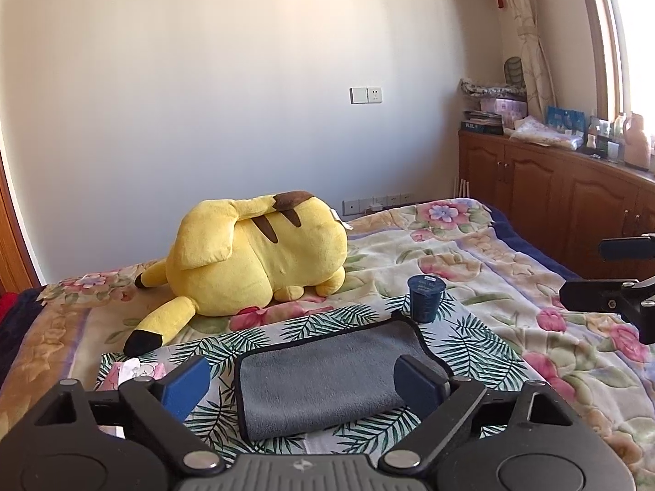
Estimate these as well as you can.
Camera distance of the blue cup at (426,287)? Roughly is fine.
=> 565 millimetres.
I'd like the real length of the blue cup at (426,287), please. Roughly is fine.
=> 86 millimetres.
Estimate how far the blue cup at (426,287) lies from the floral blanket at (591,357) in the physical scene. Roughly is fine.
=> 360 millimetres.
